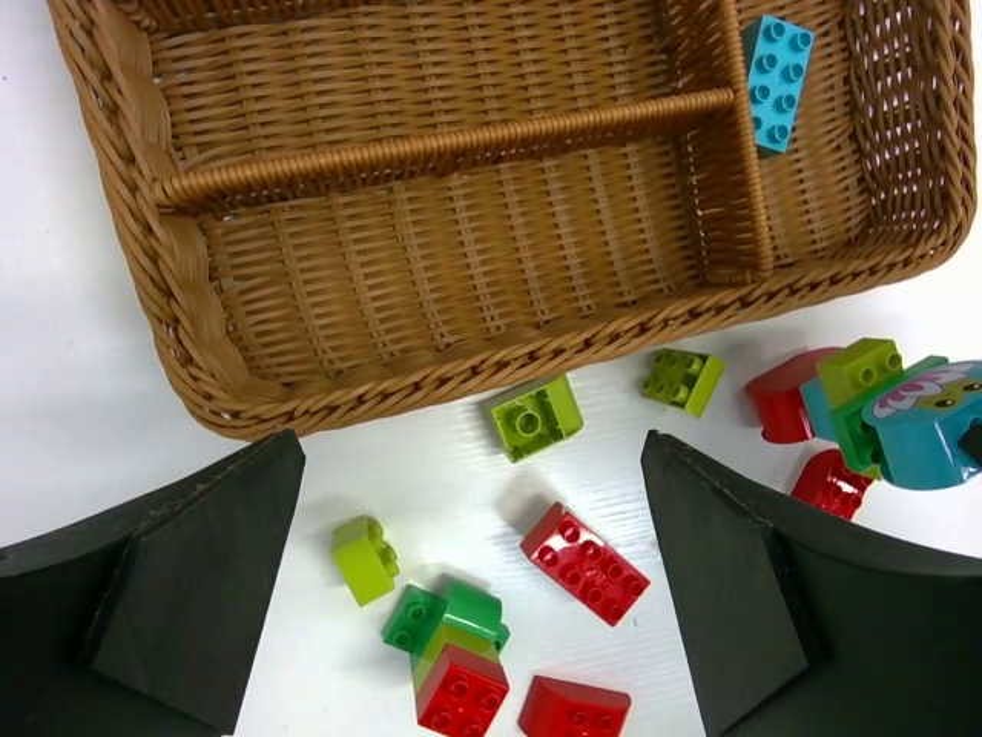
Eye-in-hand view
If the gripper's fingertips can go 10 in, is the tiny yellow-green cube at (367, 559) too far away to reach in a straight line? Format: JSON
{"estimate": false}
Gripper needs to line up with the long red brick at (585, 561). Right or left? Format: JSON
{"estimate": "right"}
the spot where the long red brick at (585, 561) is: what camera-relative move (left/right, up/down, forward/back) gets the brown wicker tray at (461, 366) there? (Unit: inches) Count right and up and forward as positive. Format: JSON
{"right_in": 2.4, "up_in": -3.9, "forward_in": 1.9}
